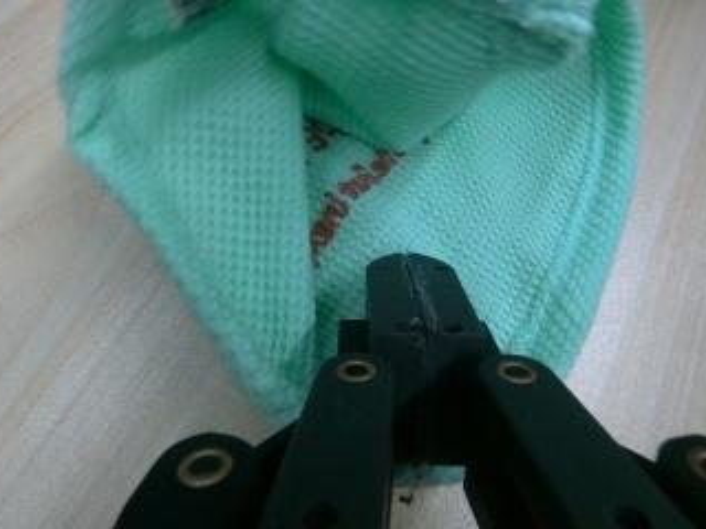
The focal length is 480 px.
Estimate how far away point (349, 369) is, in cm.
7.2
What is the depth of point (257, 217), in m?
0.091
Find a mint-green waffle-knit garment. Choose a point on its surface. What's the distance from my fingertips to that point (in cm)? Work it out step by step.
Where the fingertips would meet: pixel (404, 296), depth ≈ 11.4 cm
Mint-green waffle-knit garment: pixel (314, 135), depth ≈ 10.5 cm
Ahead = object depth − fingertip depth = 10.5 − 11.4 = -0.9 cm
Right of the fingertips ≈ -2.0 cm
Down from the fingertips ≈ -3.6 cm
Straight-line distance = √(ahead² + right² + down²) = √((-0.9)² + (-2.0)² + (-3.6)²) = 4.2 cm
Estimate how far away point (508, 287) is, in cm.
9.9
